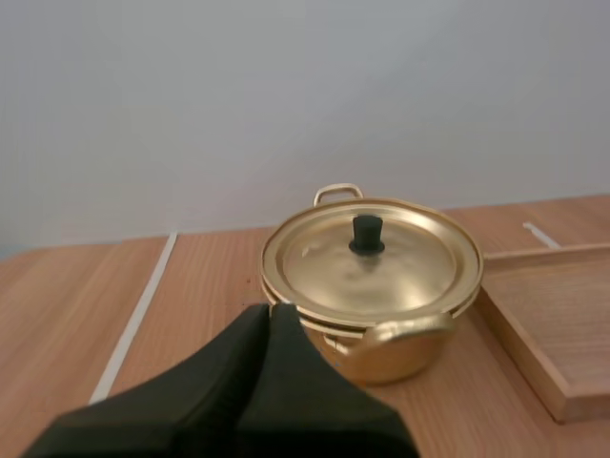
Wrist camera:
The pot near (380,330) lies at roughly 199mm from the camera.
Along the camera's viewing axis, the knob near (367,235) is 273mm out.
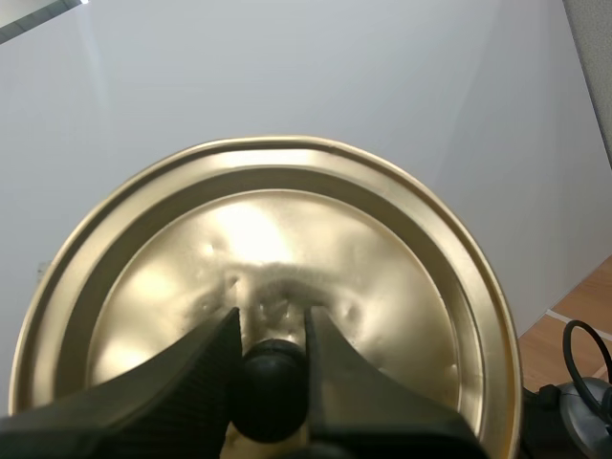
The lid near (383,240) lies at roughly 142mm from the camera.
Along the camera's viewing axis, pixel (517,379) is 126mm out.
